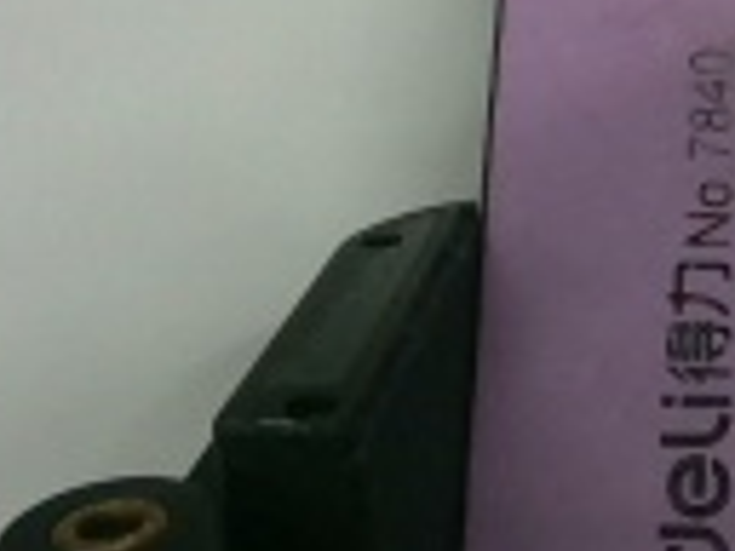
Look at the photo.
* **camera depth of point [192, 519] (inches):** 2.7
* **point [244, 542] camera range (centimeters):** 7.2
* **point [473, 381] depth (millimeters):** 87
